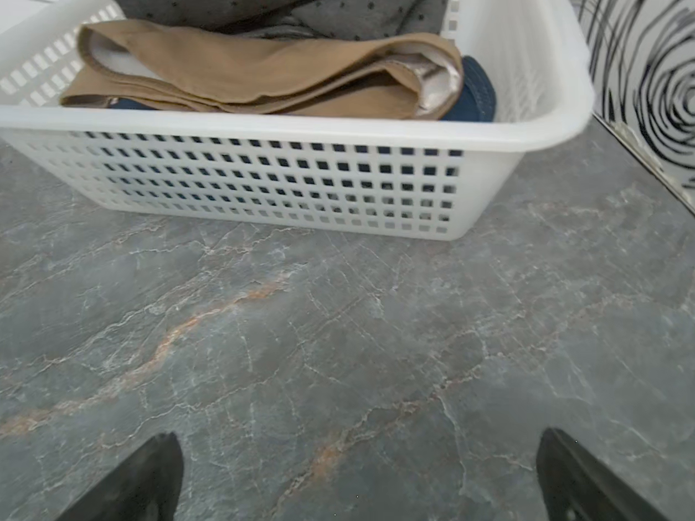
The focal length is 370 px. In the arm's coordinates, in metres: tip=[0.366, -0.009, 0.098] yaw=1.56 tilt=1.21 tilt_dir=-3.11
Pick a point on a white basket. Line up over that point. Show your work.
White basket: at (238, 185)
Where the gripper would land: (378, 516)
Gap right in the picture ~ -0.079 m
Gap up in the picture ~ 0.149 m
Picture right, in the arm's axes = (cos(yaw), sin(yaw)) = (cos(1.56), sin(1.56)) = (0.011, 1.000)
Picture up, in the arm's axes = (-sin(yaw), cos(yaw)) = (-1.000, 0.011)
Move = gap right * picture right + gap up * picture up = -0.079 * (0.011, 1.000) + 0.149 * (-1.000, 0.011) = (-0.150, -0.077) m
Target = tip + move = (0.366, -0.009) + (-0.150, -0.077) = (0.216, -0.086) m
Distance to move = sqrt((-0.150)**2 + (-0.077)**2) = 0.169 m
Lined up before moving (within 0.02 m)? 0.169 >= 0.02, so no
